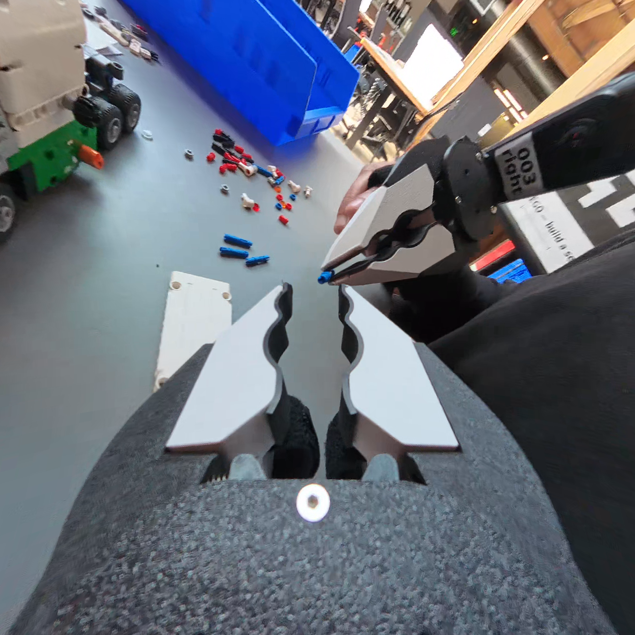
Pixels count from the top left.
Which has the lower depth value, point x=599, y=364 or point x=544, y=22?
Answer: point x=599, y=364
Which has the lower depth value, point x=241, y=304 or point x=377, y=26?
Answer: point x=241, y=304
Which has the lower depth value, point x=614, y=335 or point x=261, y=337?
Answer: point x=261, y=337
How far away does point x=263, y=22 sit from the point where this was shot?
Answer: 0.279 m
